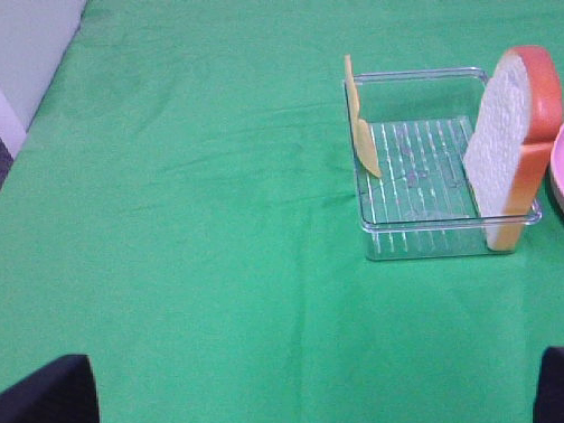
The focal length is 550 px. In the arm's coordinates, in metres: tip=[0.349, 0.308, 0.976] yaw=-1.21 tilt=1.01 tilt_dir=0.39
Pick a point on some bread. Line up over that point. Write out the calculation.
Bread: pixel (520, 116)
Going straight down, the gripper lands: below the picture
Offset right in the picture ≈ 0.132 m
Offset up in the picture ≈ 0.241 m
Picture right, in the arm's axes = (cos(yaw), sin(yaw)) = (cos(-1.21), sin(-1.21)) = (0.353, -0.936)
Picture up, in the arm's axes = (-sin(yaw), cos(yaw)) = (0.936, 0.353)
Move = offset right × picture right + offset up × picture up = 0.132 × (0.353, -0.936) + 0.241 × (0.936, 0.353) = (0.272, -0.038) m
Goal = tip + move = (0.349, 0.308) + (0.272, -0.038) = (0.621, 0.270) m
Length of the move = √(0.272² + (-0.038)²) = 0.275 m
Already lined up (within 0.02 m)? 0.275 ≥ 0.02, so no
